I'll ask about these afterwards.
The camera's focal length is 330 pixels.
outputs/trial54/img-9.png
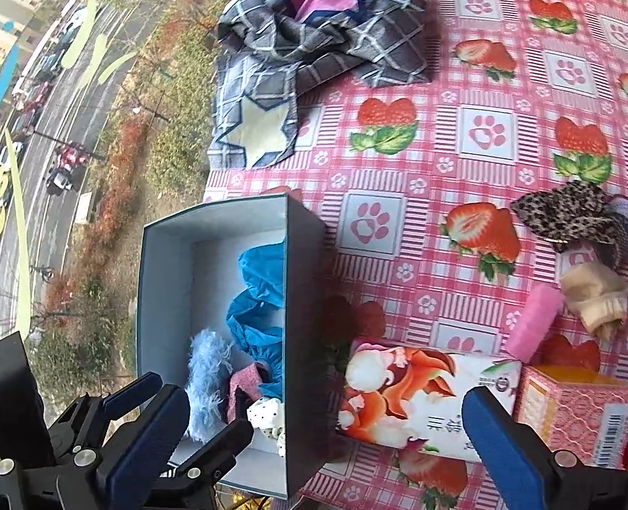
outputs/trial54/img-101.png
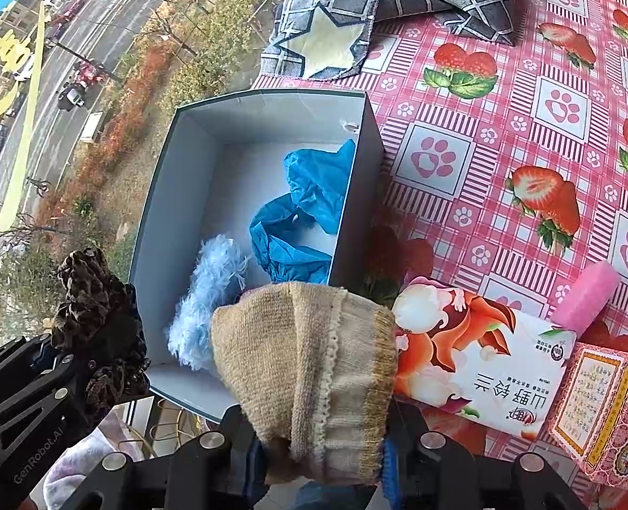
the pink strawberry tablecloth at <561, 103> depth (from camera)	265 millimetres.
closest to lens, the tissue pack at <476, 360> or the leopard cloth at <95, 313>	The leopard cloth.
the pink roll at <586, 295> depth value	202 millimetres.
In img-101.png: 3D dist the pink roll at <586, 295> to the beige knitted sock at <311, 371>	255 millimetres.
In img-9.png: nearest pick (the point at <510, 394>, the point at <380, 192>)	The point at <510, 394>.
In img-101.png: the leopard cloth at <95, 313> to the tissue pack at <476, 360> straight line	243 millimetres.
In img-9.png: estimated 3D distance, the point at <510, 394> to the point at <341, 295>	204 millimetres.
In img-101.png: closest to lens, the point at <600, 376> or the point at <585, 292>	The point at <600, 376>.
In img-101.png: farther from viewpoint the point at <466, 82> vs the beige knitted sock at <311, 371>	The point at <466, 82>.
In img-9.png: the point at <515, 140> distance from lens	309 millimetres.
